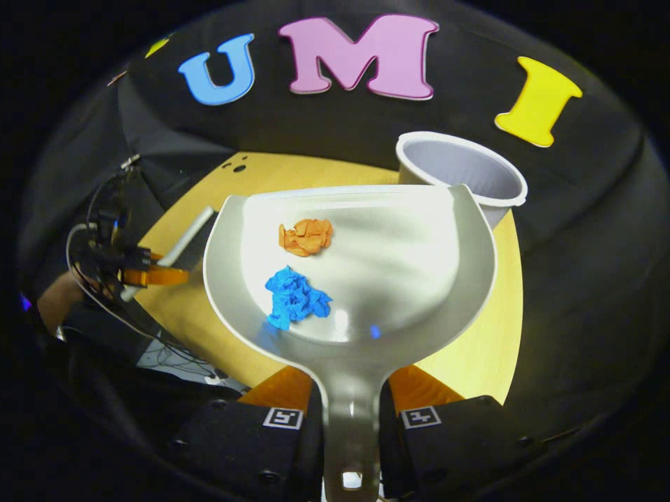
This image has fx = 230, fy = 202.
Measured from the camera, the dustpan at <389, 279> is 16.2cm away.
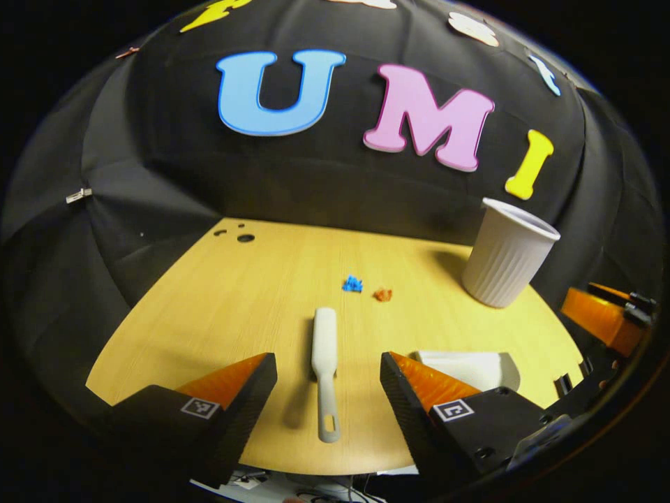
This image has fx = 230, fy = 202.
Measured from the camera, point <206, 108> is 43.1cm away.
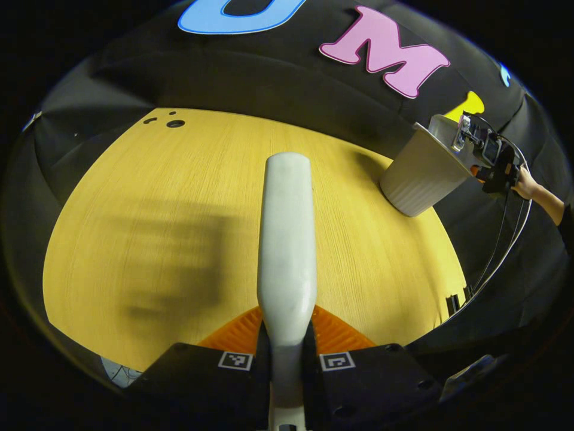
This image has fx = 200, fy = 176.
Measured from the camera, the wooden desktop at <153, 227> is 23.5cm away.
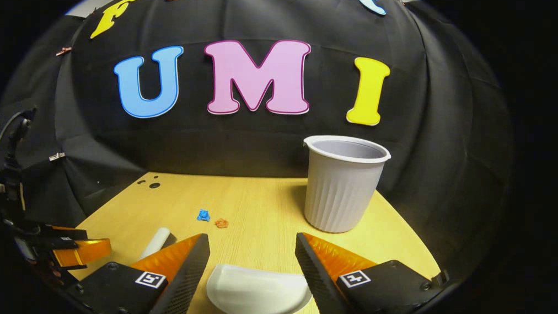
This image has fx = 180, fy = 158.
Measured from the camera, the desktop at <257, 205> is 55.8cm away.
